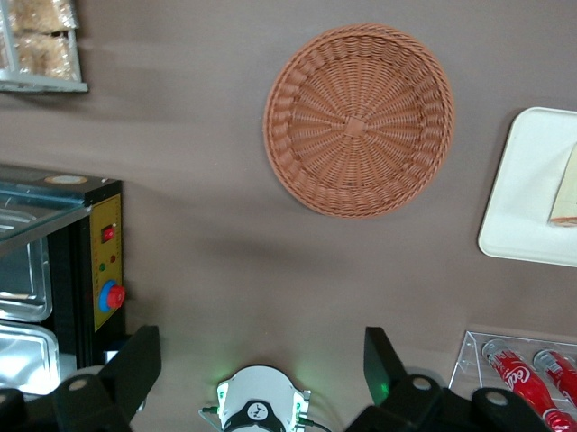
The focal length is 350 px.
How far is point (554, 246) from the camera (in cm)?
64.3
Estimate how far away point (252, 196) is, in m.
0.643
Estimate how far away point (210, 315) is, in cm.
72.0
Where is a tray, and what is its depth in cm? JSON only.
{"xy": [517, 231], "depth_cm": 63.8}
